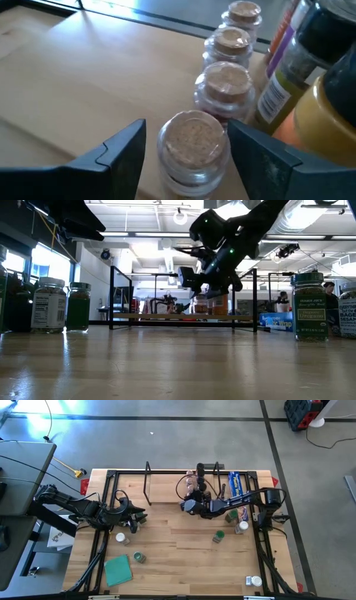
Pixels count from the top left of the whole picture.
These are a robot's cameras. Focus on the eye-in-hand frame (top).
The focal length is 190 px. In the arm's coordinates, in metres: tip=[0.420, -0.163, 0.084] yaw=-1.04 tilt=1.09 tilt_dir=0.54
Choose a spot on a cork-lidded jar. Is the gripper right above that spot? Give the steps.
Cork-lidded jar: pixel (194, 142)
Going straight down, the gripper lands at: (188, 126)
Offset right in the picture ≈ 0.002 m
Offset up in the picture ≈ -0.014 m
Picture right, in the arm's axes = (cos(yaw), sin(yaw)) = (cos(-1.04), sin(-1.04)) = (0.506, -0.862)
Picture up, in the arm's axes = (-sin(yaw), cos(yaw)) = (0.862, 0.506)
Move = offset right × picture right + offset up × picture up = 0.002 × (0.506, -0.862) + (-0.014) × (0.862, 0.506) = (-0.011, -0.009) m
New position = tip + move = (0.420, -0.163) + (-0.011, -0.009) = (0.409, -0.172) m
Length of the move = √((-0.011)² + (-0.009)²) = 0.014 m
Lined up (within 0.02 m)? 0.014 < 0.02, so yes
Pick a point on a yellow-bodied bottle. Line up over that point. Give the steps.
Yellow-bodied bottle: pixel (326, 123)
Going straight down, the gripper lands at: (188, 126)
Offset right in the picture ≈ 0.048 m
Offset up in the picture ≈ -0.020 m
Picture right, in the arm's axes = (cos(yaw), sin(yaw)) = (cos(-1.04), sin(-1.04)) = (0.506, -0.862)
Picture up, in the arm's axes = (-sin(yaw), cos(yaw)) = (0.862, 0.506)
Move = offset right × picture right + offset up × picture up = 0.048 × (0.506, -0.862) + (-0.020) × (0.862, 0.506) = (0.007, -0.051) m
New position = tip + move = (0.420, -0.163) + (0.007, -0.051) = (0.427, -0.214) m
Length of the move = √(0.007² + (-0.051)²) = 0.051 m
Lined up before the move (within 0.02 m)? 0.051 ≥ 0.02, so no
